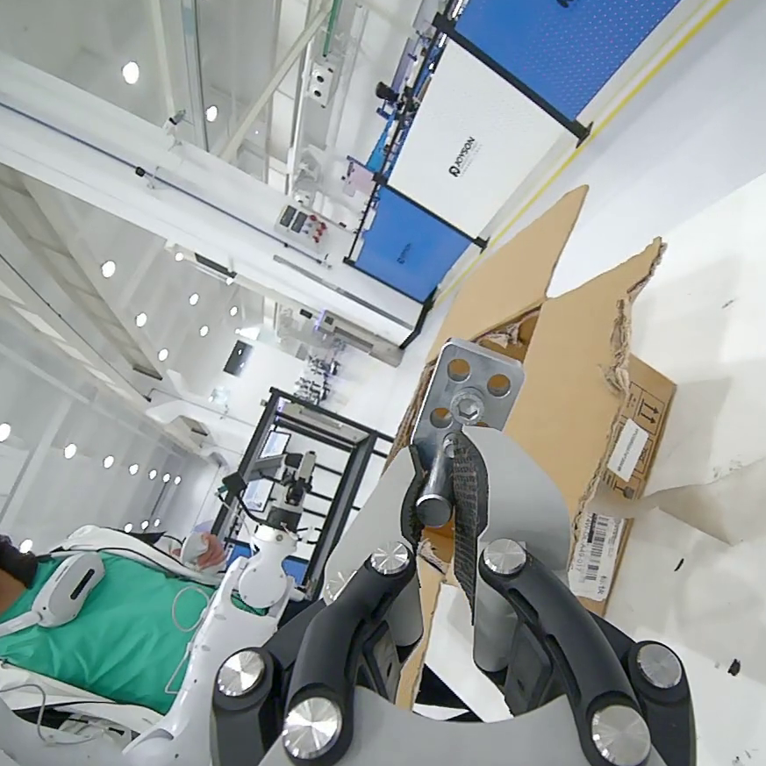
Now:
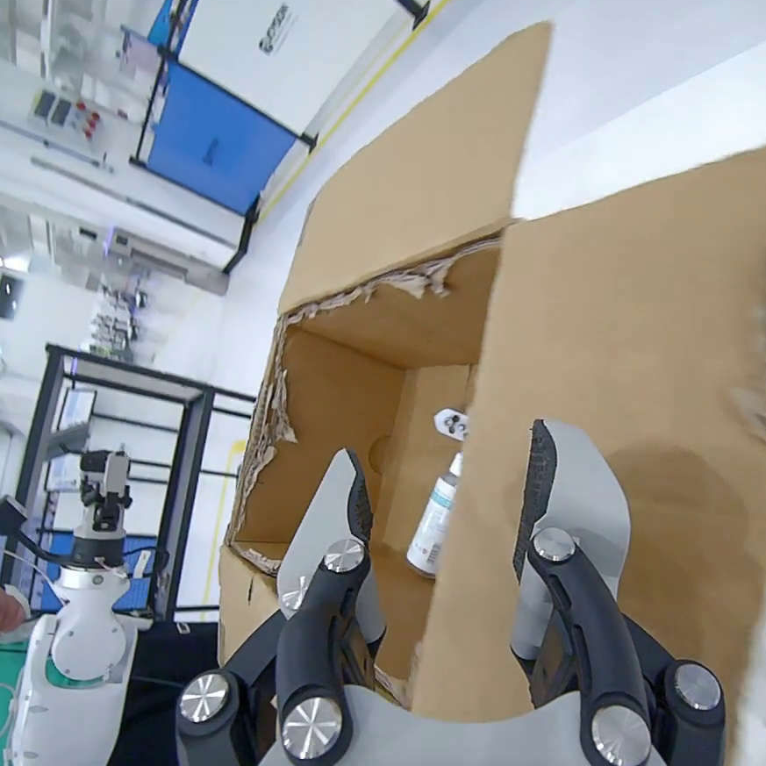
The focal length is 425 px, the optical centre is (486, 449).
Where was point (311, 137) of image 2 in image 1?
[483, 240]
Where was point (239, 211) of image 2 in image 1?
[419, 300]
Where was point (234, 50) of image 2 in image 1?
[430, 174]
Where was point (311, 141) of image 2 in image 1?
[483, 243]
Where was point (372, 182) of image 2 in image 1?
[490, 278]
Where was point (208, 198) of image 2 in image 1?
[397, 290]
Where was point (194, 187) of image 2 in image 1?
[387, 280]
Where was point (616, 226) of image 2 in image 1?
[586, 296]
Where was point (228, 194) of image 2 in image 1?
[413, 286]
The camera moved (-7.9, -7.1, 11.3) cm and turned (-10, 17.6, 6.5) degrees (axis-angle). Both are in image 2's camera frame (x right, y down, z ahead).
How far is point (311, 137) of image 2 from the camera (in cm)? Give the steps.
In image 1: (483, 240)
Lens distortion: too large to triangulate
Estimated depth: about 293.9 cm
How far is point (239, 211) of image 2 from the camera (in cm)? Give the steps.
In image 1: (419, 300)
Lens distortion: too large to triangulate
Estimated depth: about 371.2 cm
